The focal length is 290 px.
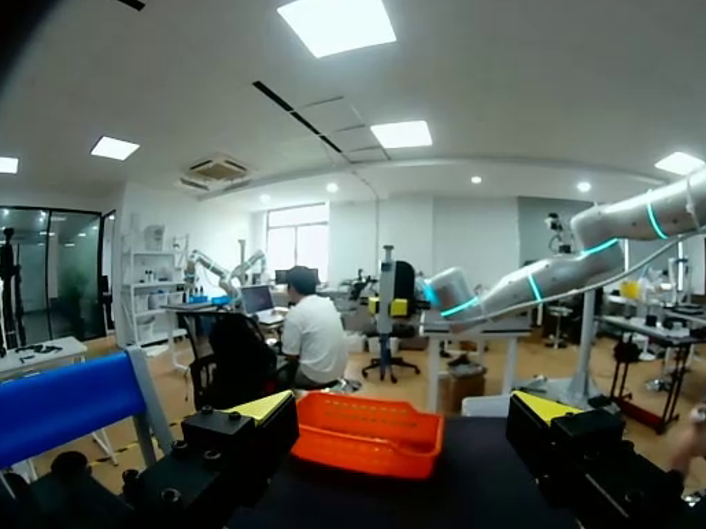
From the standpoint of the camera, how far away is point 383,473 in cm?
40.3

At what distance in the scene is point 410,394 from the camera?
2.400 metres

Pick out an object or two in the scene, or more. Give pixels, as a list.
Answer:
- orange bin (365,436)

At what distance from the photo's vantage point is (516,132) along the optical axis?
257.8 centimetres

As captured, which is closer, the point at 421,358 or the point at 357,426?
the point at 357,426

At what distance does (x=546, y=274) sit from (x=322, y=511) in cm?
64.6

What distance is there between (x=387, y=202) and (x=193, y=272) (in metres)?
3.774

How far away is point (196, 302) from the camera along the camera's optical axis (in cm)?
316.3

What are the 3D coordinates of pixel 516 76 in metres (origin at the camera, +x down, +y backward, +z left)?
(-1.521, -1.651, -1.171)

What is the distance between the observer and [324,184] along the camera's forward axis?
181.05 inches

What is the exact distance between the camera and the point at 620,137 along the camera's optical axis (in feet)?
6.279

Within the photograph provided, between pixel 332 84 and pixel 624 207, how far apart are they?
7.553 feet

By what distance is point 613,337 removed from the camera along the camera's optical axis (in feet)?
11.013

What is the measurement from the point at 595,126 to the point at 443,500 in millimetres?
3334

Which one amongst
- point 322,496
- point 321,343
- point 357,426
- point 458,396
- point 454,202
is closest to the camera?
point 322,496

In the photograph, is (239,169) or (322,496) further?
(239,169)

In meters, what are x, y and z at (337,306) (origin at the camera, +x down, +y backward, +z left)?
(0.360, -2.512, 0.133)

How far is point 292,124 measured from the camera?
9.035 ft
